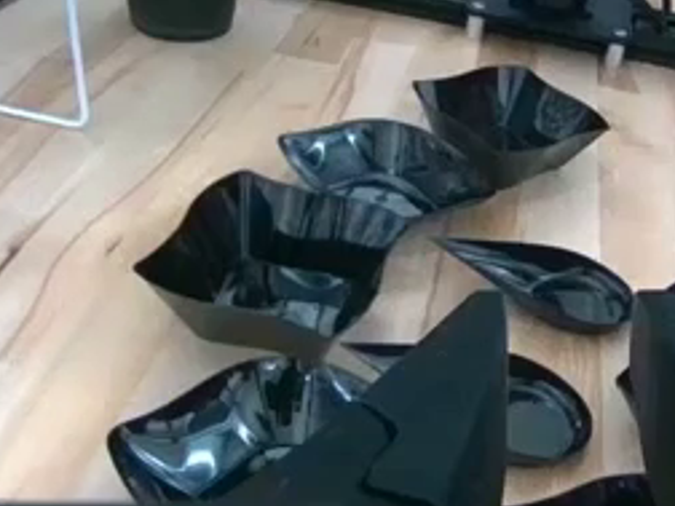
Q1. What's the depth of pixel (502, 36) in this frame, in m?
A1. about 0.64 m

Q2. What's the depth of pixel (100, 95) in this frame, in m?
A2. about 0.52 m

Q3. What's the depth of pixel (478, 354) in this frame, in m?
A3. about 0.09 m

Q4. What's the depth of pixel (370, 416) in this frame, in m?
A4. about 0.07 m

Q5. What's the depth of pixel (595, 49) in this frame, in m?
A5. about 0.62 m

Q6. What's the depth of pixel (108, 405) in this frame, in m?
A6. about 0.34 m

